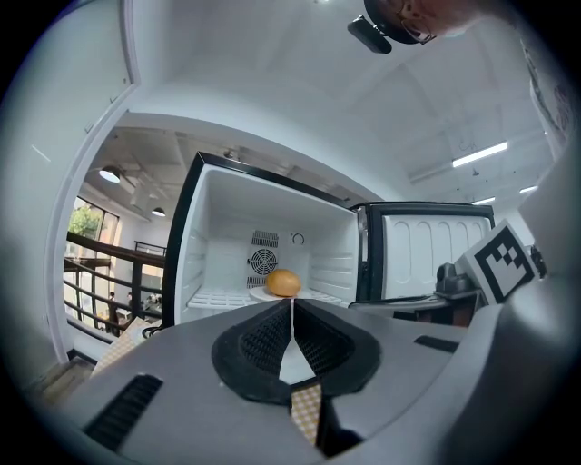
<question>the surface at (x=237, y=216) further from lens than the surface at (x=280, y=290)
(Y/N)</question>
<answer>Y.</answer>
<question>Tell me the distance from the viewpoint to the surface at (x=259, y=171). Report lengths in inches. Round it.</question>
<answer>It's roughly 10 inches from the lens.</answer>
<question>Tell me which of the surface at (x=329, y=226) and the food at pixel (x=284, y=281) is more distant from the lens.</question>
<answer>It's the surface at (x=329, y=226).</answer>
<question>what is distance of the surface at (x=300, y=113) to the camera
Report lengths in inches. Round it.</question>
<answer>Around 58 inches.</answer>
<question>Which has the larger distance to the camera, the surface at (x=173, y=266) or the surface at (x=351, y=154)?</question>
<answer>The surface at (x=351, y=154) sits farther back.</answer>
